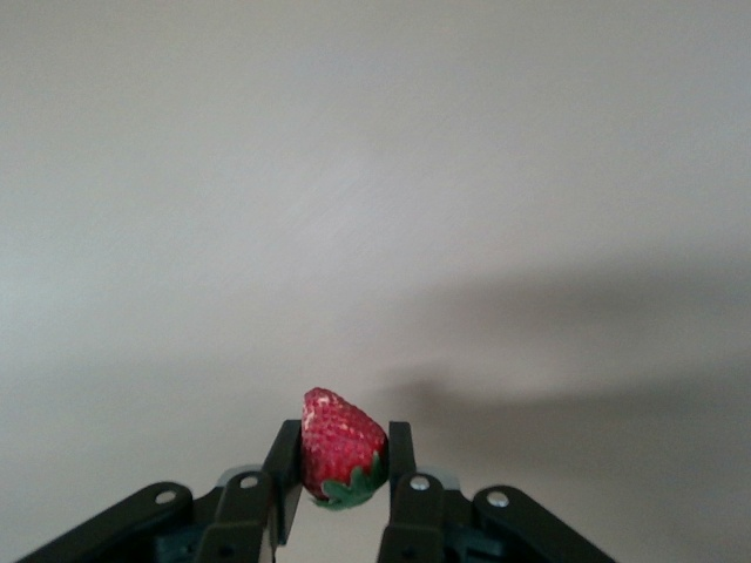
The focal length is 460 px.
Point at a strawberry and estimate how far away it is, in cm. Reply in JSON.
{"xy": [339, 454], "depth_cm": 13.6}
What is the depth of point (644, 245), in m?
0.189
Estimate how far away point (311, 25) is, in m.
0.206
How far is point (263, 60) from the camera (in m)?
0.212
